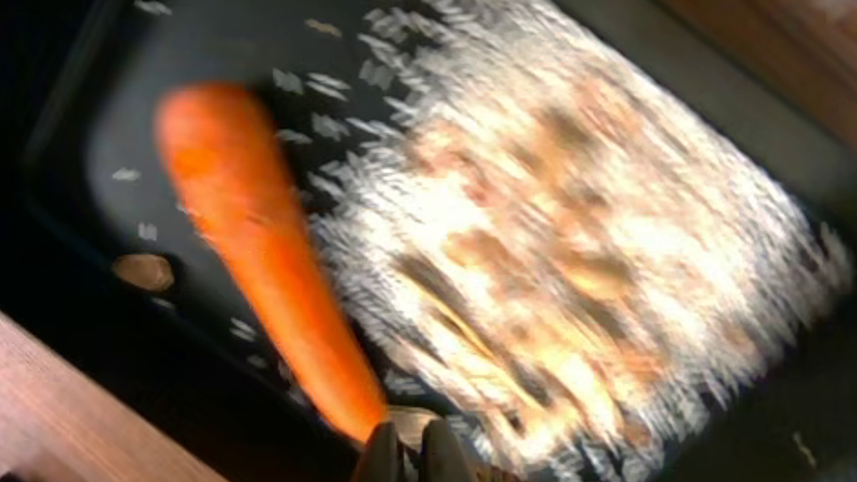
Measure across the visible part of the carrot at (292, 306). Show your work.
Real span ≈ 12.8 cm
Edges: (191, 86), (353, 438)
Span in pixels = √((353 − 191)² + (438 − 86)²) = 387 px
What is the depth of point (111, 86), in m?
0.20
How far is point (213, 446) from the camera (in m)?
0.20
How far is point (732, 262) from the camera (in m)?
0.19
